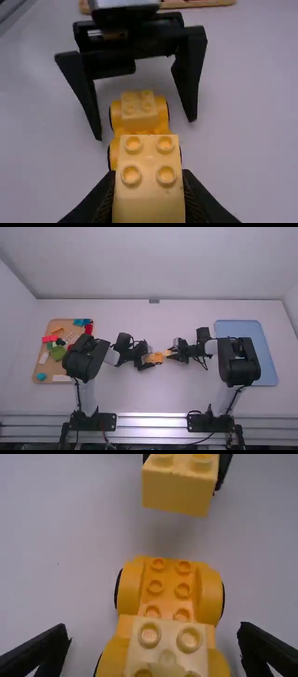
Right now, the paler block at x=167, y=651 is two centimetres from the gripper tips.
